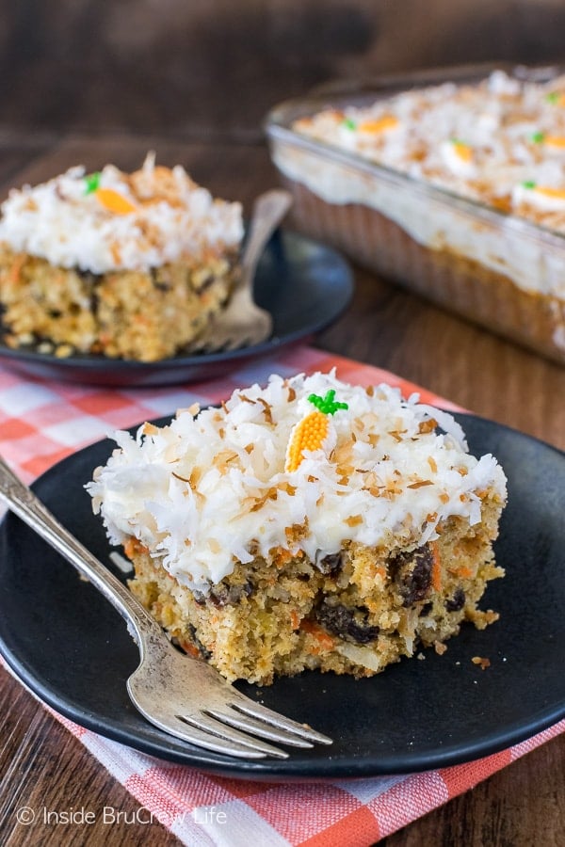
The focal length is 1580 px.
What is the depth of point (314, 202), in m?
0.617
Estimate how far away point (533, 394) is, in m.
0.497
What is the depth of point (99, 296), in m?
0.499
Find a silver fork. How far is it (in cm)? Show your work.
Position in the image: (242, 301)
Edges: (225, 348), (278, 188)
Size in pixels = sqrt((278 - 225)**2 + (348 - 188)**2) = 169 px
Real size ~ 5.5 cm
Distance = focal length * real size / size in pixels = 1580 * 5.5 / 169 = 51.4 cm
